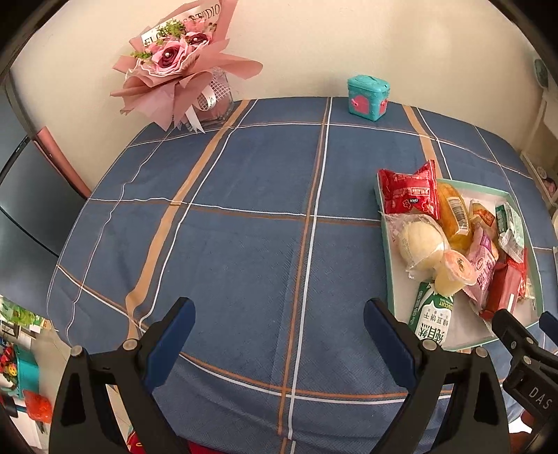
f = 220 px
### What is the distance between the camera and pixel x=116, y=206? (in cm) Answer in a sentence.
The estimated depth of pixel x=116, y=206 from the camera is 37.4 centimeters.

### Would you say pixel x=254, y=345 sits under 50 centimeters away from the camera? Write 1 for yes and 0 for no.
1

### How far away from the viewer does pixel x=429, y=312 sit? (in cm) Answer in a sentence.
The distance between the camera and pixel x=429, y=312 comes out to 16.5 centimeters.

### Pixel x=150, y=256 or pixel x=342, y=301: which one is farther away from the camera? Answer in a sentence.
Checking pixel x=150, y=256 against pixel x=342, y=301, the farther from the camera turns out to be pixel x=150, y=256.

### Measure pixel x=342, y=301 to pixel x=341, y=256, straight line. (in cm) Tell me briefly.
Going straight from pixel x=342, y=301 to pixel x=341, y=256 covers 5.3 centimeters.

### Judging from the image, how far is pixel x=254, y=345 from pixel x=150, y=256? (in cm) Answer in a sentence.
Taking depth into account, pixel x=254, y=345 and pixel x=150, y=256 are 20.7 centimeters apart.

